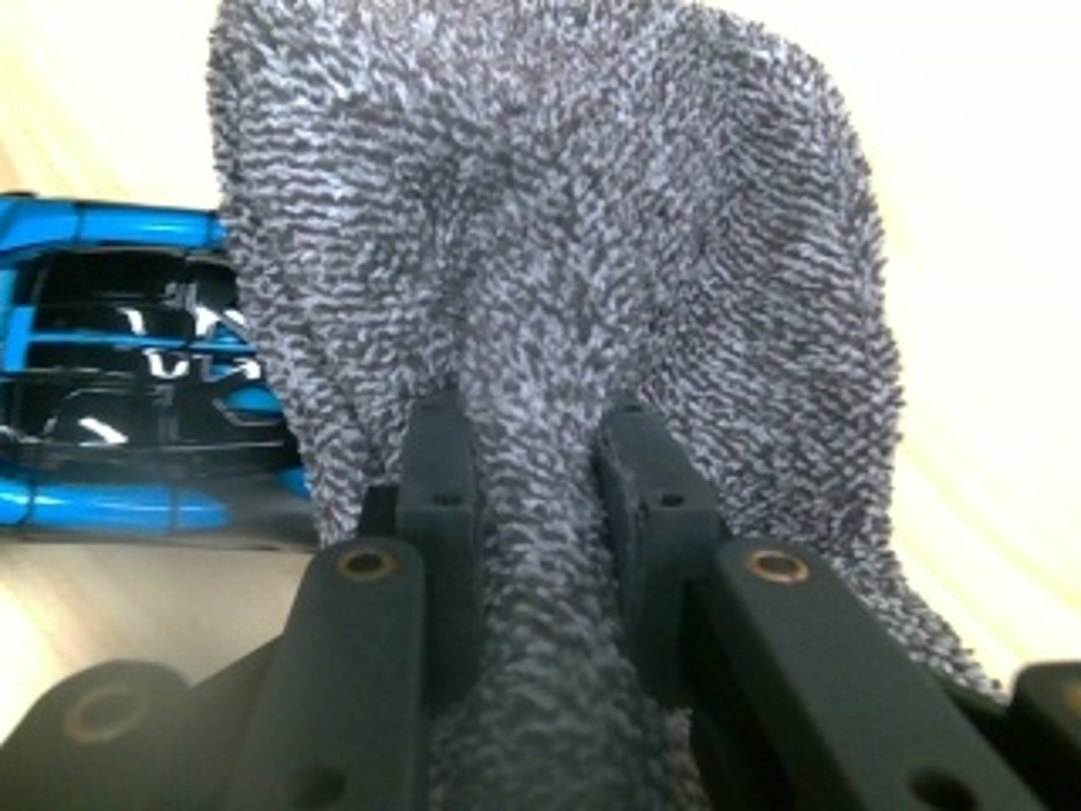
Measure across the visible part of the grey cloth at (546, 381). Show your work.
True span ≈ 8.3 cm
Opposite edges: (301, 442), (882, 300)
Apparent span = √((882 − 301)² + (442 − 300)²) = 598 px
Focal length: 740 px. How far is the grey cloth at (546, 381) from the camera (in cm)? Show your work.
Depth = focal length × true span ÷ apparent span = 740 × 8.3 ÷ 598 = 10.3 cm
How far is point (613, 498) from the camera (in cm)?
8.4
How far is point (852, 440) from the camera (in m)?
0.101
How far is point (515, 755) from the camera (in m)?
0.073
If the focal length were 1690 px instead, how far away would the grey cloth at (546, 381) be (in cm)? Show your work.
Depth = focal length × true span ÷ apparent span = 1690 × 8.3 ÷ 598 = 23.5 cm
